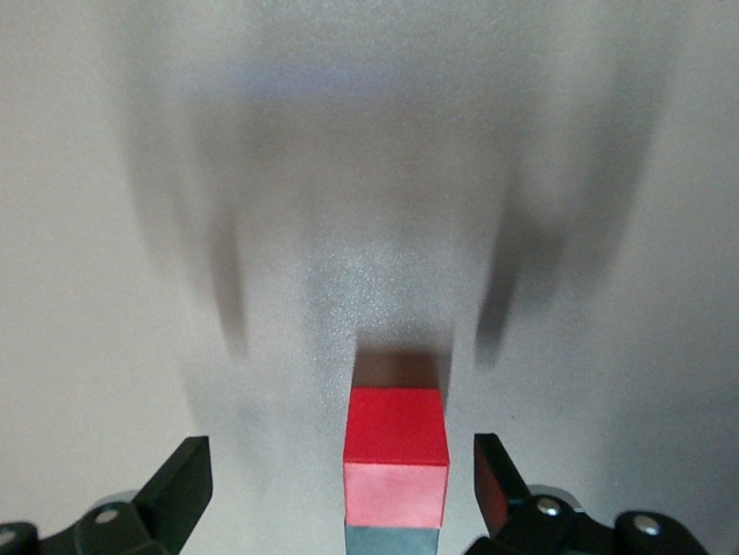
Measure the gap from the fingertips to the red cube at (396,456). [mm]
I'd put it at 25 mm.
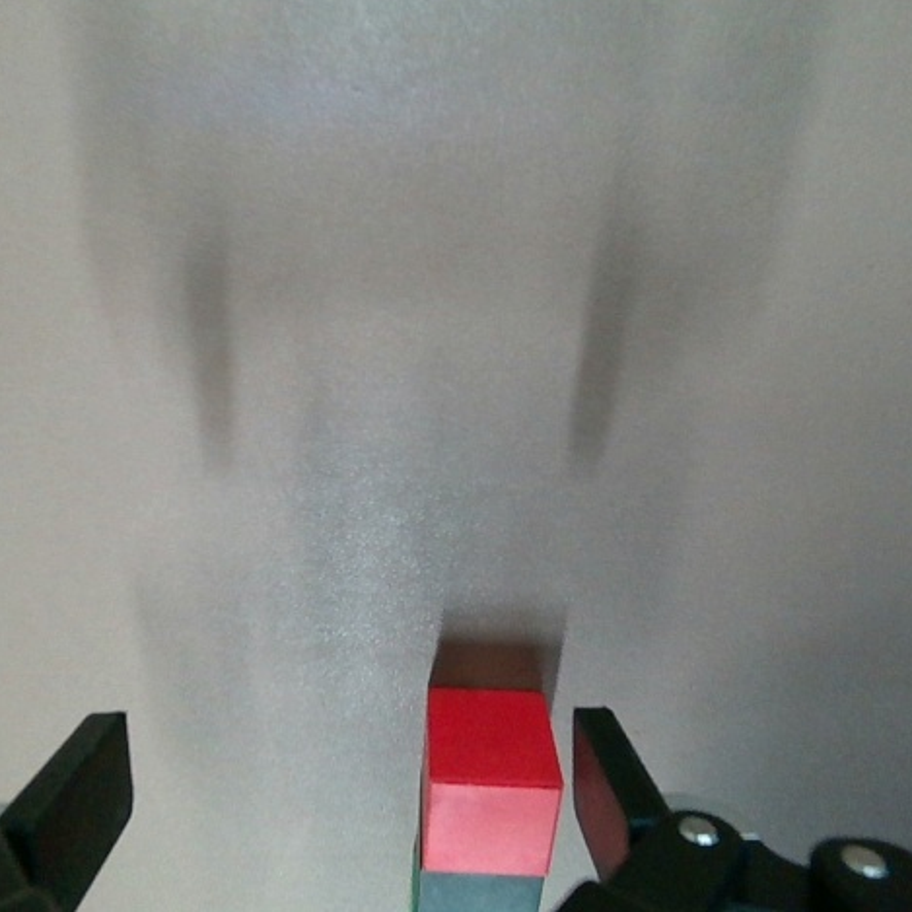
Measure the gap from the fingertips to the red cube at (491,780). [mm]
I'd put it at 53 mm.
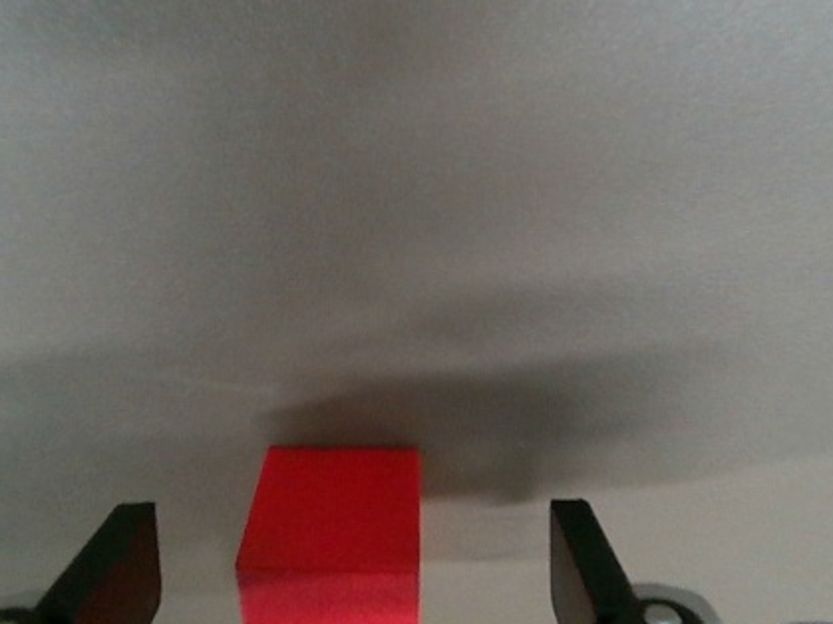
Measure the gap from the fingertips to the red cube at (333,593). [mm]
I'd put it at 19 mm.
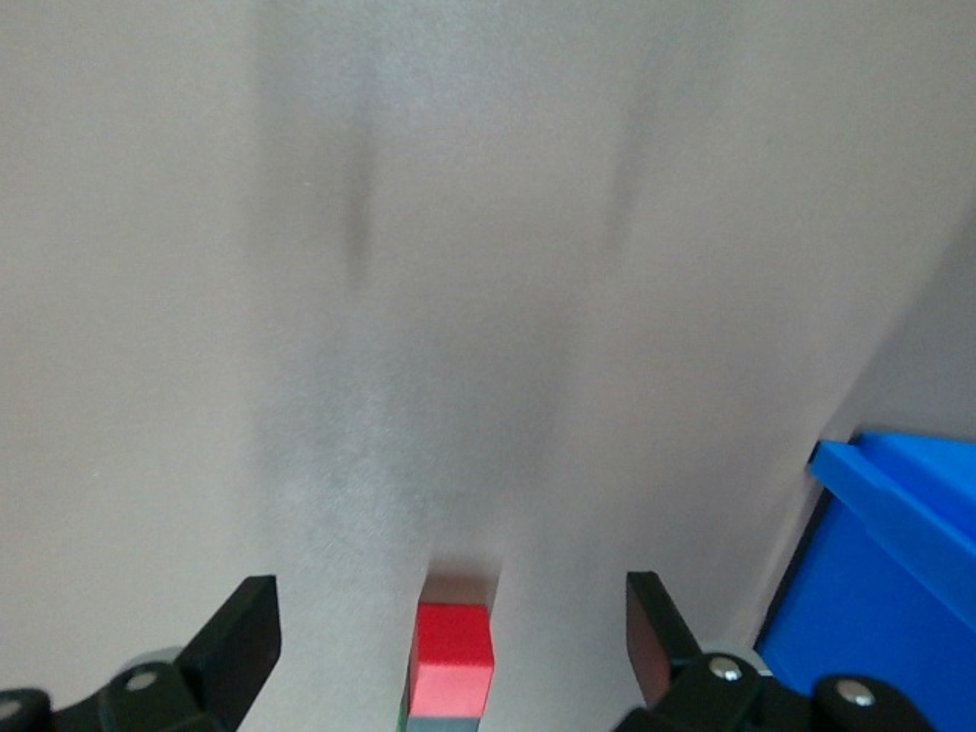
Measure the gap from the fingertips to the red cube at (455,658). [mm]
I'd put it at 123 mm.
